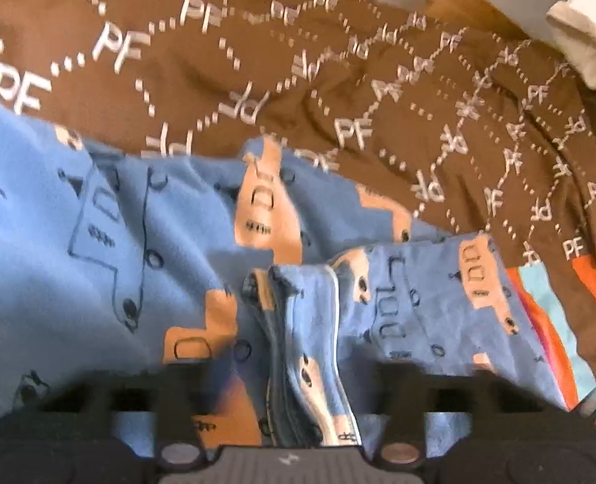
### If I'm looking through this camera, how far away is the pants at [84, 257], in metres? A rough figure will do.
About 0.13 metres.

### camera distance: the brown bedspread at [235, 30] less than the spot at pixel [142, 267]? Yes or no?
No.

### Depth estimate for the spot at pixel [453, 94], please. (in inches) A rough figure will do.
About 15 inches.

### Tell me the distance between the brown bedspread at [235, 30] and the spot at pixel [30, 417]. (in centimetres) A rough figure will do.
About 26 centimetres.

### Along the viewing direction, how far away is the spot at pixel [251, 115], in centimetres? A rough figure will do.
About 26 centimetres.

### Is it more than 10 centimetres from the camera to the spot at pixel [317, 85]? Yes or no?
Yes.

